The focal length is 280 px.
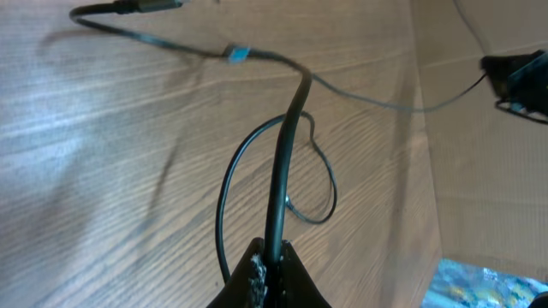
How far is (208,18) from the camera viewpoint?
29.0cm

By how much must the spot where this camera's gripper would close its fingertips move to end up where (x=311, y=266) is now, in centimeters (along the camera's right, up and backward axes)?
(5.4, -12.9, -30.8)

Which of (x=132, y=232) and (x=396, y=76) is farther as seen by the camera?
(x=396, y=76)

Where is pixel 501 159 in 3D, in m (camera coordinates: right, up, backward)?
(0.567, -0.013, -0.689)

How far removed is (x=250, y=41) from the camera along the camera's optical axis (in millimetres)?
330

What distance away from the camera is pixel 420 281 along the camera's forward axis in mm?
731

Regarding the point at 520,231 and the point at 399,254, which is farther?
the point at 520,231

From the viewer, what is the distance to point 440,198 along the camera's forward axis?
826mm

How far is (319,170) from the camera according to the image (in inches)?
16.58

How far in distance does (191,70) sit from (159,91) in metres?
0.041

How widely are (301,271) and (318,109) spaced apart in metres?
0.373

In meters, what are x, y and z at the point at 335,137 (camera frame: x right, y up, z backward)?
(0.098, 0.028, -0.453)

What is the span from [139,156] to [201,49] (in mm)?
126

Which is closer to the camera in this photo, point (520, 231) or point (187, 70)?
point (187, 70)

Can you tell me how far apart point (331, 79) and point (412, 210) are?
0.435 meters

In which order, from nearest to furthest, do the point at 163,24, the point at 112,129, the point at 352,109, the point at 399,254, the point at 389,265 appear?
1. the point at 112,129
2. the point at 163,24
3. the point at 352,109
4. the point at 389,265
5. the point at 399,254

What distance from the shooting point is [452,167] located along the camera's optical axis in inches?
30.43

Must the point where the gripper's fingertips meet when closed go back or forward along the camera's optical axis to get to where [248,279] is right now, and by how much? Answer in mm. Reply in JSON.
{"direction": "back", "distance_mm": 31}

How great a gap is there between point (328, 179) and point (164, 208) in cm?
26.0

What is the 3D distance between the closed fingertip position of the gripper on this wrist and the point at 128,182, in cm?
18.5

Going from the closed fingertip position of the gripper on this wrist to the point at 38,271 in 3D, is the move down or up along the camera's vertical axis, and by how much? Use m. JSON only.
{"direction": "down", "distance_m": 0.048}

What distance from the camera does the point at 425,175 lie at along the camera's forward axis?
772 millimetres

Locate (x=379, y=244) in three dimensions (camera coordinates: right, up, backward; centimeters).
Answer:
(21.2, -18.2, -56.0)

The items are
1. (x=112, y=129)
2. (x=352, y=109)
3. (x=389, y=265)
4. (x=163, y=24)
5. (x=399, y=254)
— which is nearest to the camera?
(x=112, y=129)

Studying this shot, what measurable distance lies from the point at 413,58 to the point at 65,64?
2.477ft

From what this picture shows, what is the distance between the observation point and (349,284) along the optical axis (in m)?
0.477

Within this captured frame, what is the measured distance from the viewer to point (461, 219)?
80.3cm
